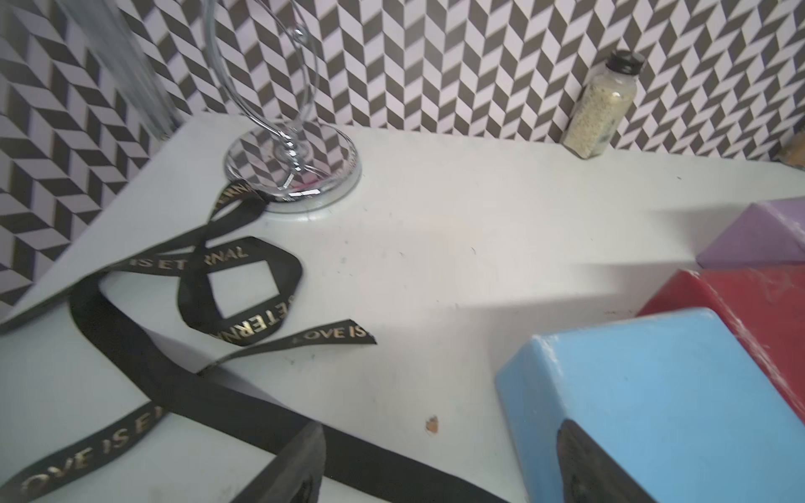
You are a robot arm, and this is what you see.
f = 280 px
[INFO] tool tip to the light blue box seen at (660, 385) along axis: 2.0 inches
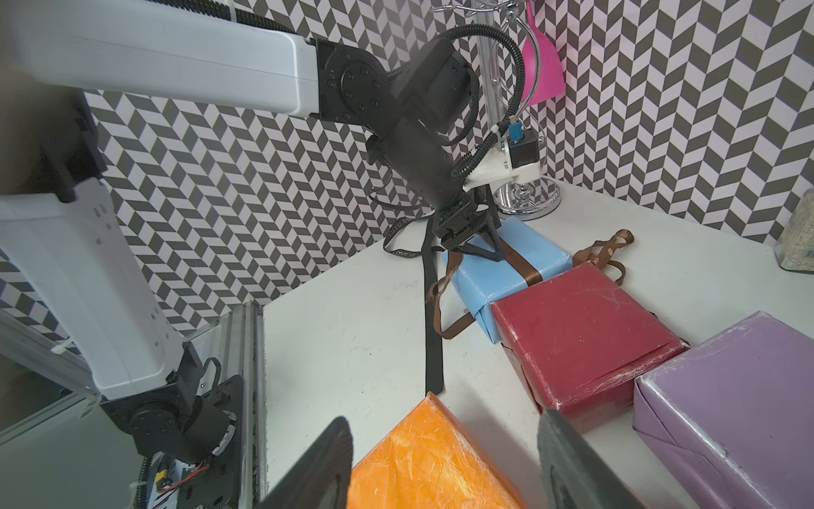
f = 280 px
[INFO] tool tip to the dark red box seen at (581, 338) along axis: 6.3 inches
